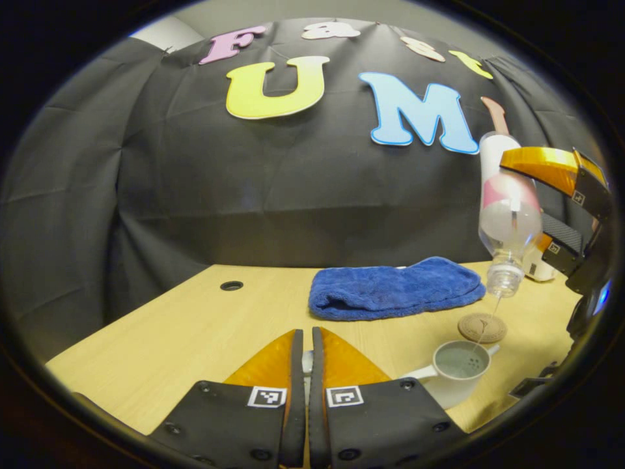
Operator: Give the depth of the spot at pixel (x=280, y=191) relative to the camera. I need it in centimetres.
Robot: 56 cm
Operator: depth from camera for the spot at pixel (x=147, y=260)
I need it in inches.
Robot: 22 in
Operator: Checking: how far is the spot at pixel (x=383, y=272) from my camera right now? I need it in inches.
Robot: 18 in
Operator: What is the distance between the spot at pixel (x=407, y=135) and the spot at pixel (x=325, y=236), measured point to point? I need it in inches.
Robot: 17 in
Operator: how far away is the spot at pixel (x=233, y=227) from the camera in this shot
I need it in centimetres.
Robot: 59 cm
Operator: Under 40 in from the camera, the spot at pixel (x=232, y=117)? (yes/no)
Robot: yes
